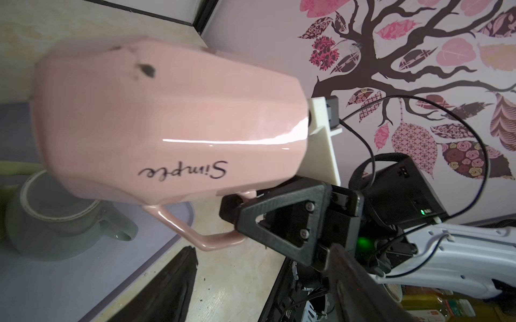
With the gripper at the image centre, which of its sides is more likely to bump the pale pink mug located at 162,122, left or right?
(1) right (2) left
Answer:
(2) left
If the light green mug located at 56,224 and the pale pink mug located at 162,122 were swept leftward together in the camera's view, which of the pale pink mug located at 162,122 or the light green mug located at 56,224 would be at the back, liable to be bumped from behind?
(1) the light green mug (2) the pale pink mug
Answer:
(2) the pale pink mug
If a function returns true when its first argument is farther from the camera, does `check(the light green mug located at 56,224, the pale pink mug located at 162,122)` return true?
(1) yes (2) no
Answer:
(1) yes
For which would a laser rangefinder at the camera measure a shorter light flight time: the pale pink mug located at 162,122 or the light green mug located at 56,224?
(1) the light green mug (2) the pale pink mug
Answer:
(2) the pale pink mug
